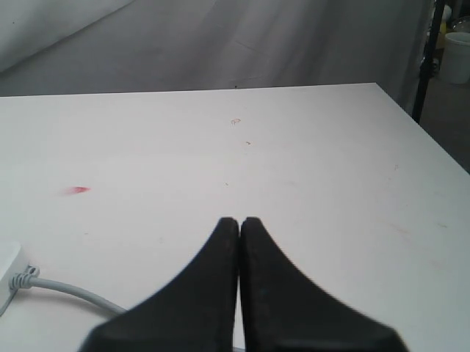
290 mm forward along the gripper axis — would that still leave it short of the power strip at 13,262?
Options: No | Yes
No
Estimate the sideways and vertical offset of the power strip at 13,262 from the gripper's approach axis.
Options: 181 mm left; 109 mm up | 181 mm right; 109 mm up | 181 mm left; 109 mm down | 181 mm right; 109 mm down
181 mm left; 109 mm down
